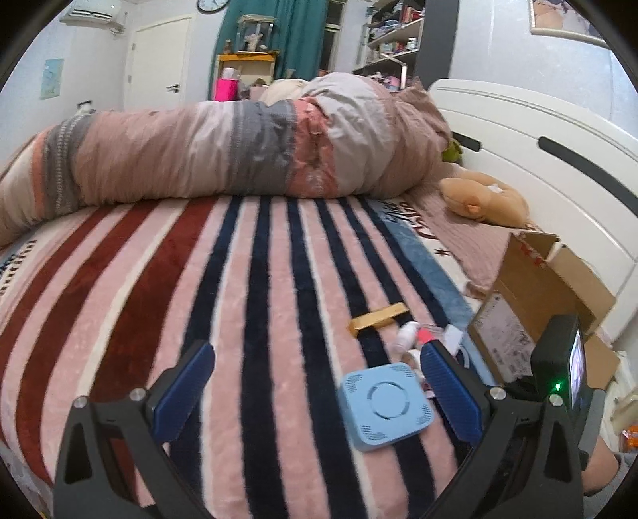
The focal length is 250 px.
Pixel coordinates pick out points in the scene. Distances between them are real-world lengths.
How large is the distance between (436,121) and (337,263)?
581mm

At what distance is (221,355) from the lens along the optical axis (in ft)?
0.782

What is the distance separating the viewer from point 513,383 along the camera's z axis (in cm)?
18.4

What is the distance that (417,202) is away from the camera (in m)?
0.671

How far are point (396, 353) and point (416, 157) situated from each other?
0.527m

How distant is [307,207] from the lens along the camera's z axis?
579mm

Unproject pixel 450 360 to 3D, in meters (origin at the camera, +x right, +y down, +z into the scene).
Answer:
(0.056, 0.038, 0.087)

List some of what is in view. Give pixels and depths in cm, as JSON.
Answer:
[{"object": "striped blanket", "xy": [255, 304], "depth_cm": 30.7}]

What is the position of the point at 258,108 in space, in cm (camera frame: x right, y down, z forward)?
(-14.6, -39.4, 49.3)

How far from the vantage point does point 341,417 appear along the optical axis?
0.673 ft

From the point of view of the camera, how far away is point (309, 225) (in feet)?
1.651

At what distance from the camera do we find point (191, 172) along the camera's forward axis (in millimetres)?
459

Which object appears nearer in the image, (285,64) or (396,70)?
(396,70)

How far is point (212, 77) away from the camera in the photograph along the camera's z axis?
73.95 inches

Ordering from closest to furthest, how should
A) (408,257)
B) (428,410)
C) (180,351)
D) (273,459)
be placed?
1. (273,459)
2. (428,410)
3. (180,351)
4. (408,257)

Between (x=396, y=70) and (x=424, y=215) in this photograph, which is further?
(x=396, y=70)

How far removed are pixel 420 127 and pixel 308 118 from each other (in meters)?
0.303

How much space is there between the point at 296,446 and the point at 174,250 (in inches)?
13.78
